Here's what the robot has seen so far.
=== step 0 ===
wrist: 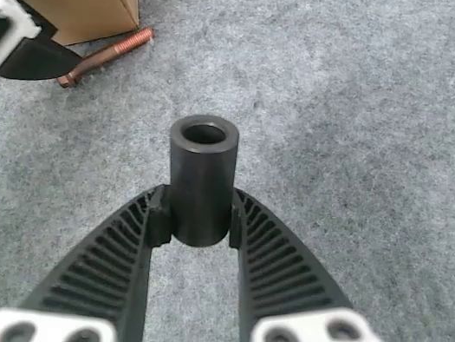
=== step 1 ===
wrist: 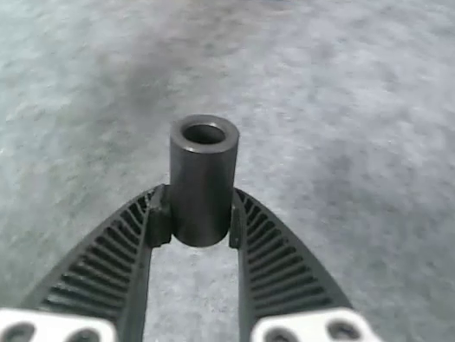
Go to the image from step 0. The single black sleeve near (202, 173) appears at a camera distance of 10.9 cm.
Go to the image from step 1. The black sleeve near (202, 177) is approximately 1.9 cm in width.
